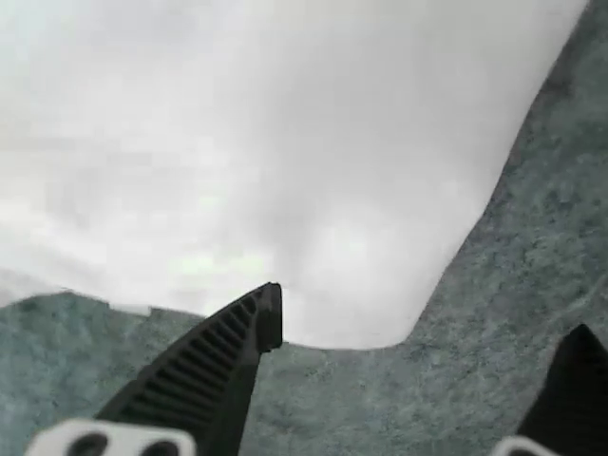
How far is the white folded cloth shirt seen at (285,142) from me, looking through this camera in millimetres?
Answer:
132
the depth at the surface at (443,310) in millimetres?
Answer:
176
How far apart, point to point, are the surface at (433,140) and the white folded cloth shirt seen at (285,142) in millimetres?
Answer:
47
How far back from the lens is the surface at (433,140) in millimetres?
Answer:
135
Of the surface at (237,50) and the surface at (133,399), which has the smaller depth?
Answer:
surface at (133,399)
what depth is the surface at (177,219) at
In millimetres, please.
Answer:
145
